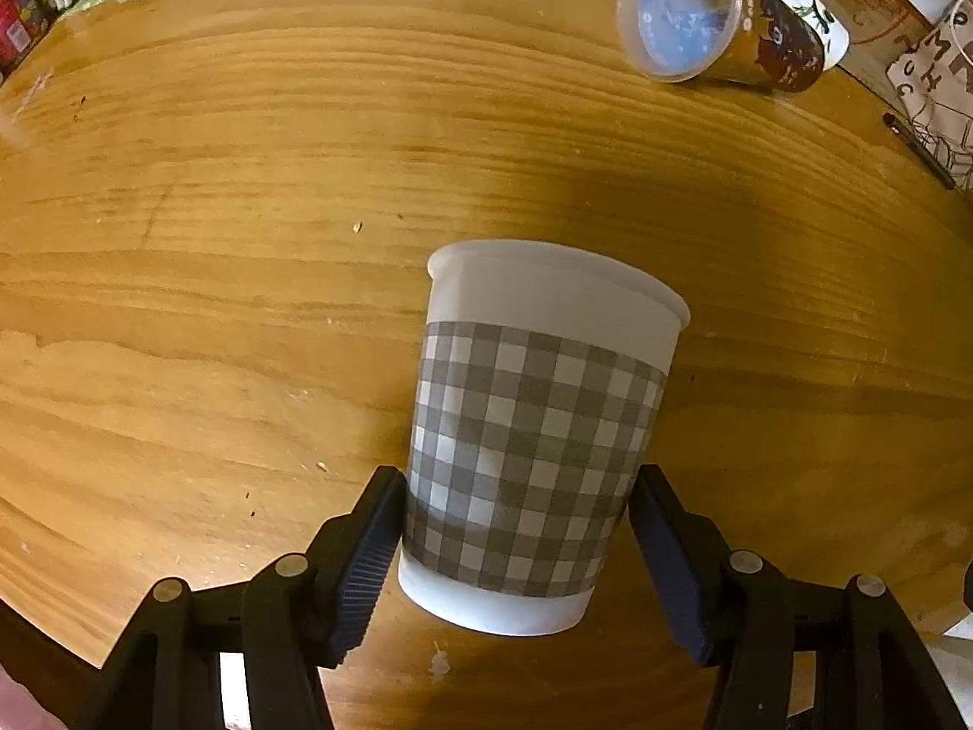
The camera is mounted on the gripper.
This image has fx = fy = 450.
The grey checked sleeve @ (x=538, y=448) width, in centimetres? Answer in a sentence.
A grasp on the grey checked sleeve @ (x=538, y=448) requires a jaw opening of about 5.1 centimetres.

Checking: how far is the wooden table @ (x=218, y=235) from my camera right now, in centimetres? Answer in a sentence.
Relative to the camera, the wooden table @ (x=218, y=235) sits at a depth of 14.7 centimetres.

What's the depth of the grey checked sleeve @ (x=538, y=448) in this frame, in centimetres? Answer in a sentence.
From where the picture was taken, the grey checked sleeve @ (x=538, y=448) is about 8.9 centimetres away.

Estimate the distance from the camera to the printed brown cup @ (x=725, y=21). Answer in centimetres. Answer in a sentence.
The camera sees the printed brown cup @ (x=725, y=21) at a depth of 14.7 centimetres.

